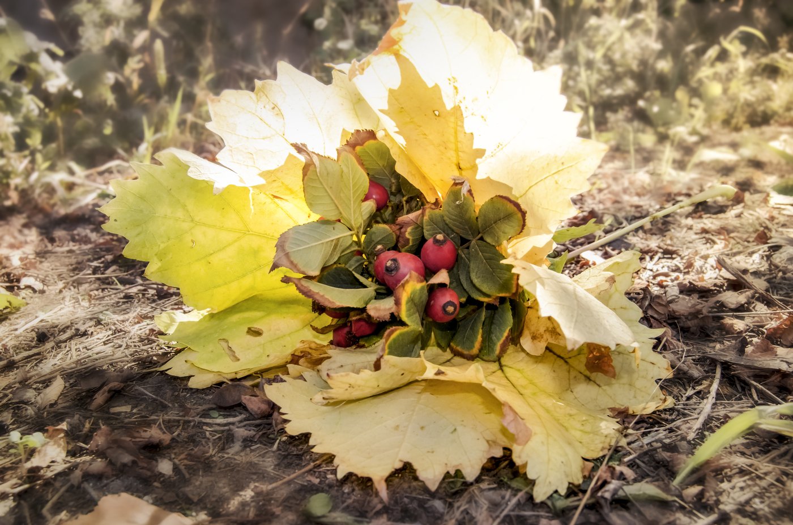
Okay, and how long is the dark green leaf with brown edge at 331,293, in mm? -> 49 millimeters
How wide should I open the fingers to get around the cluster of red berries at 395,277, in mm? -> 81 millimeters
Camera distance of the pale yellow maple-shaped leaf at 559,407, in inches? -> 17.7 inches
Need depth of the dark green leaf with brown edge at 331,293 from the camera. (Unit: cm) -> 45.0 centimeters
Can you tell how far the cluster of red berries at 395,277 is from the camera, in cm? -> 44.8 centimeters
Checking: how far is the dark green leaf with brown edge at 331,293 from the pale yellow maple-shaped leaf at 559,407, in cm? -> 13.6 centimeters
